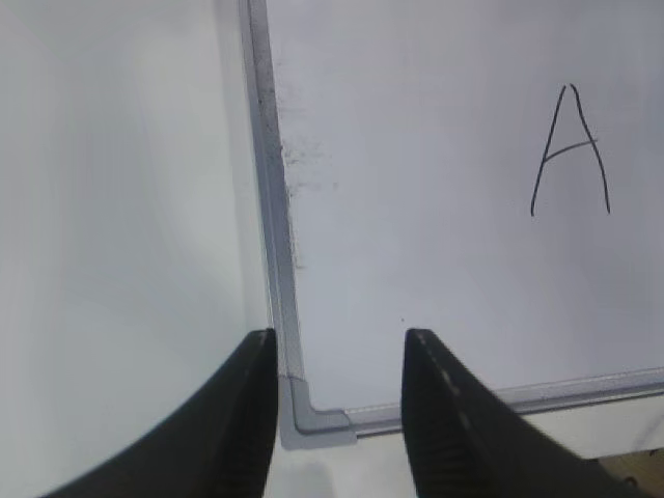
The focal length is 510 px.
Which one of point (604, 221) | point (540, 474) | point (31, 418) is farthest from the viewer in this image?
point (604, 221)

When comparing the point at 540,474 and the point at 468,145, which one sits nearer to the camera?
the point at 540,474

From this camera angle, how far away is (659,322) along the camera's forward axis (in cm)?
35.4

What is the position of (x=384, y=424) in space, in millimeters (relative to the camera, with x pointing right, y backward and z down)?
(33, -326, 123)

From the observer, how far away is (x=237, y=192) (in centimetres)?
32.8

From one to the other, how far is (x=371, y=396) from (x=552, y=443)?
26.5 cm

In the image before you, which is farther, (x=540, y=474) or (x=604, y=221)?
(x=604, y=221)

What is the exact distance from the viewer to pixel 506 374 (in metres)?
0.339

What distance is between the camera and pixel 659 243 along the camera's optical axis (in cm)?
35.6

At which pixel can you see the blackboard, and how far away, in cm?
[273, 206], 32.8 cm

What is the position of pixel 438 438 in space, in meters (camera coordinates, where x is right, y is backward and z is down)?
(0.018, -0.089, 0.036)

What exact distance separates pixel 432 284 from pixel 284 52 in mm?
179

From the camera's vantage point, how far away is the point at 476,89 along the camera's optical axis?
346 millimetres

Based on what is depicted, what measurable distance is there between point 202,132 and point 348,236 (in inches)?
4.50

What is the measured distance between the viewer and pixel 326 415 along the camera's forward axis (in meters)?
0.323

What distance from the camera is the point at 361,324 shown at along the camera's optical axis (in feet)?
1.083

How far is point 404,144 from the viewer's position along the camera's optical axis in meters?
0.338

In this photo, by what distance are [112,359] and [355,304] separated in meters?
0.153
